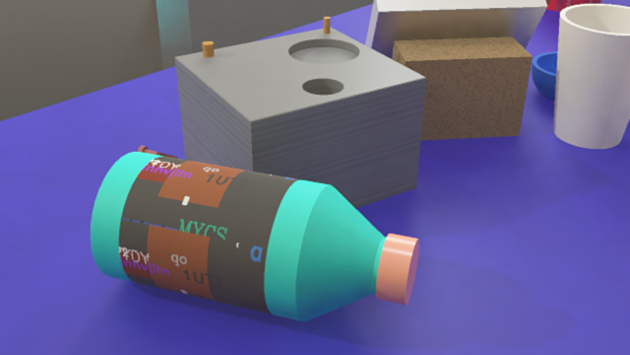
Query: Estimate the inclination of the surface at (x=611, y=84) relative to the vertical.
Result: about 7°
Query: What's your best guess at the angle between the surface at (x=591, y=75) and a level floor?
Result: about 83°
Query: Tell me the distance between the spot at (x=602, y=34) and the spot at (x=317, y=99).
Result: about 19.4 cm
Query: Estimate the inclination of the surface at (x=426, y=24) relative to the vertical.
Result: about 32°
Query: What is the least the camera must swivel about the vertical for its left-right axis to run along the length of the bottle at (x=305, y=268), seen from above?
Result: about 18°
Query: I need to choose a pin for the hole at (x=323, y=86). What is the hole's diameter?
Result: about 2.3 cm
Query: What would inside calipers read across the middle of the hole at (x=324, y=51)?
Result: about 4.5 cm
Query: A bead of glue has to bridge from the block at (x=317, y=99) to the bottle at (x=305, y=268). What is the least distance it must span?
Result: about 0.8 cm
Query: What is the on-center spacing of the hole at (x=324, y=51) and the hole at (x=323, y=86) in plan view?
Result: about 5.5 cm
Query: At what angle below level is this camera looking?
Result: about 31°
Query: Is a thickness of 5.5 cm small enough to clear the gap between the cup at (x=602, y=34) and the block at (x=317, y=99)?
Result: yes
